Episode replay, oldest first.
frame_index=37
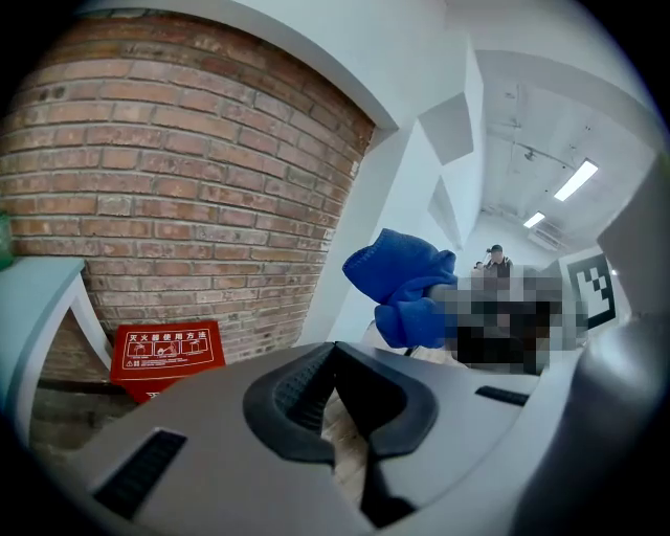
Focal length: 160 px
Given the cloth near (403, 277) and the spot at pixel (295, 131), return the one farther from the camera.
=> spot at pixel (295, 131)
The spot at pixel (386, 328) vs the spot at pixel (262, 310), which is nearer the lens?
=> spot at pixel (386, 328)
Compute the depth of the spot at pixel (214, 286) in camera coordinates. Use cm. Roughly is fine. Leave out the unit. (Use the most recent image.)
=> 48
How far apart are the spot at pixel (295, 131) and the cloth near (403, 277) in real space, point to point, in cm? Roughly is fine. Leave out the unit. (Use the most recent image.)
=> 55
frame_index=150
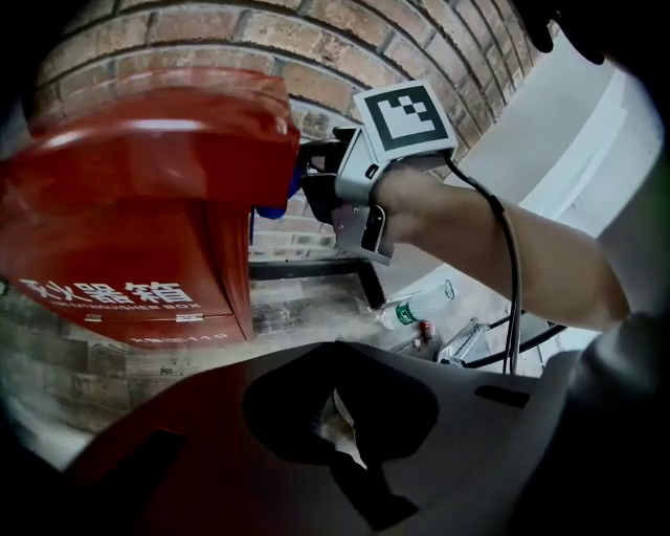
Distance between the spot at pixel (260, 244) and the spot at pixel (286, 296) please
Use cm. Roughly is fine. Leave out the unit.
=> 22
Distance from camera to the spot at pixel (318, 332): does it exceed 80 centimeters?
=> no
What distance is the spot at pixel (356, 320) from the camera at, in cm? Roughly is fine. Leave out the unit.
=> 62
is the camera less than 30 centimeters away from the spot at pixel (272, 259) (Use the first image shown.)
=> no
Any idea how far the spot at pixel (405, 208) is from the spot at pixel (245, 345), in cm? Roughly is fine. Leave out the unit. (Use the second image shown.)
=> 52
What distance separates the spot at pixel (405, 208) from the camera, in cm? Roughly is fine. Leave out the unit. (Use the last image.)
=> 12
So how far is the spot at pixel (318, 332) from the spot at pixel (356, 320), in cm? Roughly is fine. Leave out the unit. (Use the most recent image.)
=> 17
